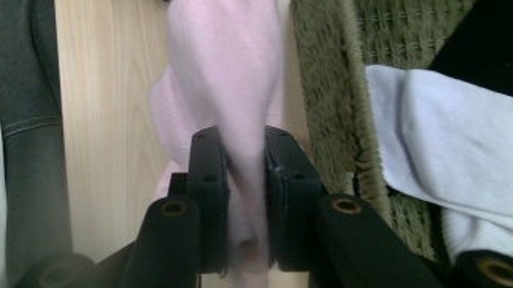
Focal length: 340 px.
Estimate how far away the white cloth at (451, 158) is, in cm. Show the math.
True span: about 11.8 cm
Opposite edges: (451, 79), (451, 256)
Span in pixels = 256 - 79 = 177 px
Distance = focal length * true span / span in pixels = 340 * 11.8 / 177 = 22.7 cm
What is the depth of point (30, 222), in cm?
36.7
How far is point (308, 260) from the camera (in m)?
0.080
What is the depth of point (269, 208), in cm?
8.8
